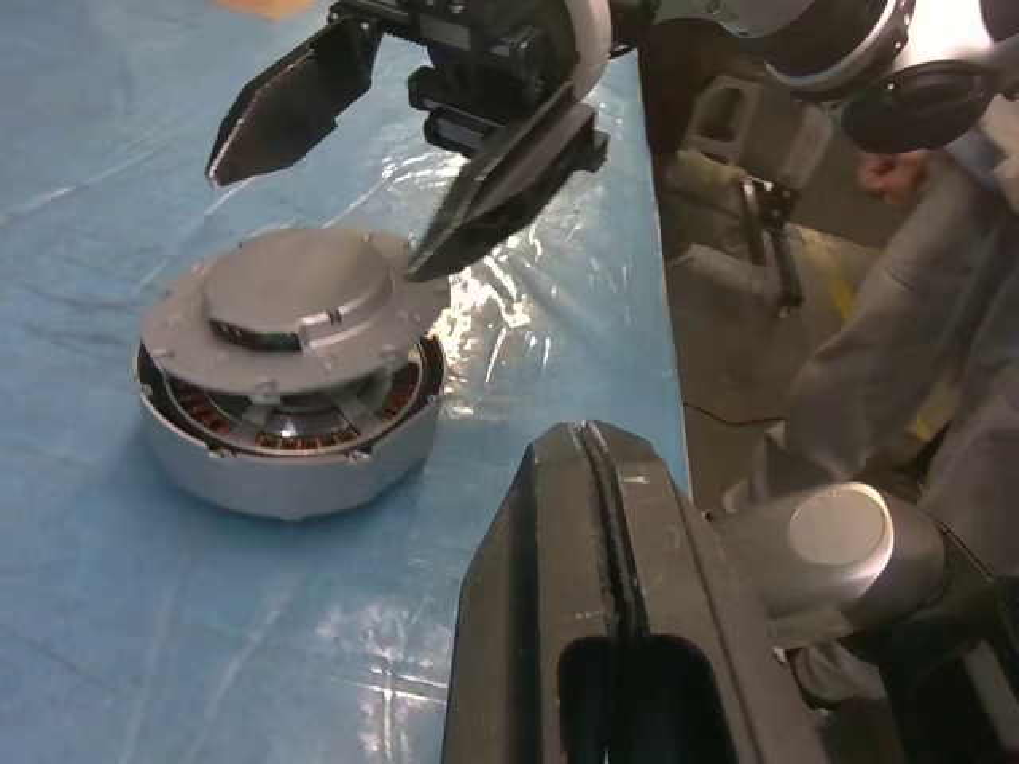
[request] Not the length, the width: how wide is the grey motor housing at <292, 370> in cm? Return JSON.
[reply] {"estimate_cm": 9.1}
